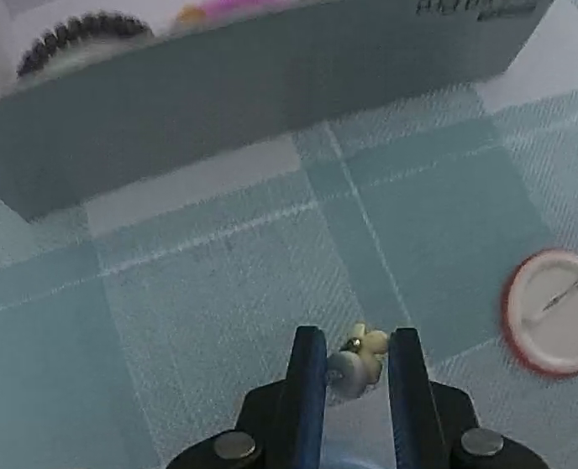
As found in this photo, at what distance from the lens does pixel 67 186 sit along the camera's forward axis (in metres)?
0.146

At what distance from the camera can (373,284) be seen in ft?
0.507

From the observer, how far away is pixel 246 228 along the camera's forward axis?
0.159 meters

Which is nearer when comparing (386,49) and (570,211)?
(386,49)

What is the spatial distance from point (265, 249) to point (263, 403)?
67mm

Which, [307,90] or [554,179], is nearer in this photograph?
[307,90]

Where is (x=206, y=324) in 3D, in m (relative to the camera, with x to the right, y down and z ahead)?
(-0.024, 0.026, 0.149)

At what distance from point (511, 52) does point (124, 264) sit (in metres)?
0.148

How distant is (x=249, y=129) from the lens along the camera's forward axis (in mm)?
157

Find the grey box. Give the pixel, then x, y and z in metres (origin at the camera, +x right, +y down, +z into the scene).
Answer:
(270,85), at (-0.005, -0.040, 0.136)

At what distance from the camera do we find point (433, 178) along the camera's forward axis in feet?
0.544

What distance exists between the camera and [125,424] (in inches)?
5.47

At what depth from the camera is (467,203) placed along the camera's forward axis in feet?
0.537

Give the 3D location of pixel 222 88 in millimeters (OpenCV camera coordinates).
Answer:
(-18, -37, 130)

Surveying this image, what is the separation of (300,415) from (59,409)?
8.9cm

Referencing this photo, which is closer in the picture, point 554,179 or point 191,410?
point 191,410

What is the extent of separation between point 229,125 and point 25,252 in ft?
0.257

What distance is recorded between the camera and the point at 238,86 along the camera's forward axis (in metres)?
0.132
